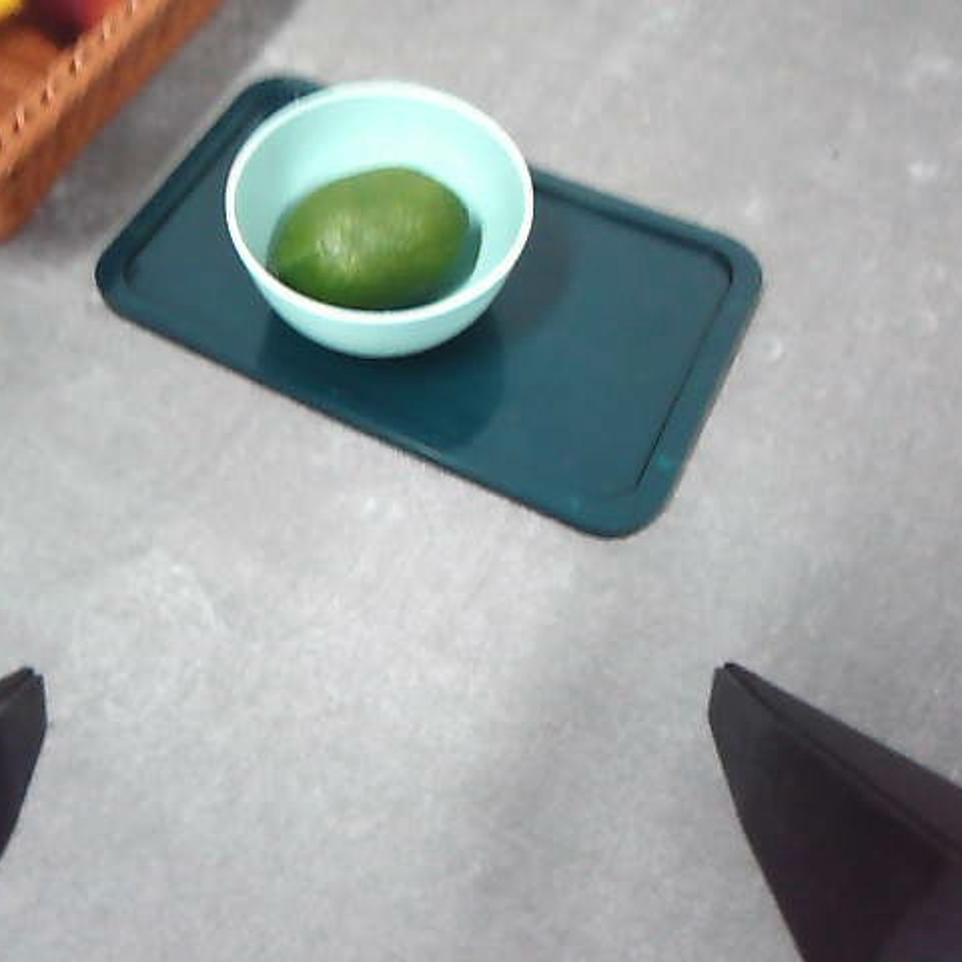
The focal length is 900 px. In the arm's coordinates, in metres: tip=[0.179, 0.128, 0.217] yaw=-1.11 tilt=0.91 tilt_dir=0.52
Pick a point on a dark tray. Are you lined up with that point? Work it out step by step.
Dark tray: pixel (622, 383)
Where the gripper would land if lowered straight down: (417, 887)
Error right in the picture ≈ 0.089 m
Error up in the picture ≈ 0.193 m
Picture right, in the arm's axes = (cos(yaw), sin(yaw)) = (cos(-1.11), sin(-1.11)) = (0.445, -0.896)
Picture up, in the arm's axes = (-sin(yaw), cos(yaw)) = (0.896, 0.445)
Move = error right * picture right + error up * picture up = 0.089 * (0.445, -0.896) + 0.193 * (0.896, 0.445) = (0.213, 0.006) m
New position = tip + move = (0.179, 0.128) + (0.213, 0.006) = (0.392, 0.134) m
Distance to move = sqrt(0.213^2 + 0.006^2) = 0.213 m
Lined up (within 0.02 m)? 0.213 >= 0.02, so no
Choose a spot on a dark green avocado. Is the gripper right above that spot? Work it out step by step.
Dark green avocado: pixel (371, 239)
Where the gripper would land if lowered straight down: (417, 887)
Error right in the picture ≈ -0.014 m
Error up in the picture ≈ 0.222 m
Picture right, in the arm's axes = (cos(yaw), sin(yaw)) = (cos(-1.11), sin(-1.11)) = (0.445, -0.896)
Picture up, in the arm's axes = (-sin(yaw), cos(yaw)) = (0.896, 0.445)
Move = error right * picture right + error up * picture up = -0.014 * (0.445, -0.896) + 0.222 * (0.896, 0.445) = (0.193, 0.111) m
New position = tip + move = (0.179, 0.128) + (0.193, 0.111) = (0.372, 0.239) m
Distance to move = sqrt(0.193^2 + 0.111^2) = 0.223 m
Lined up (within 0.02 m)? 0.223 >= 0.02, so no
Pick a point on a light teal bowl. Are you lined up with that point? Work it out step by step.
Light teal bowl: pixel (492, 169)
Where the gripper would land if lowered straight down: (417, 887)
Error right in the picture ≈ 0.036 m
Error up in the picture ≈ 0.264 m
Picture right, in the arm's axes = (cos(yaw), sin(yaw)) = (cos(-1.11), sin(-1.11)) = (0.445, -0.896)
Picture up, in the arm's axes = (-sin(yaw), cos(yaw)) = (0.896, 0.445)
Move = error right * picture right + error up * picture up = 0.036 * (0.445, -0.896) + 0.264 * (0.896, 0.445) = (0.253, 0.085) m
New position = tip + move = (0.179, 0.128) + (0.253, 0.085) = (0.432, 0.213) m
Distance to move = sqrt(0.253^2 + 0.085^2) = 0.267 m
Lined up (within 0.02 m)? 0.267 >= 0.02, so no
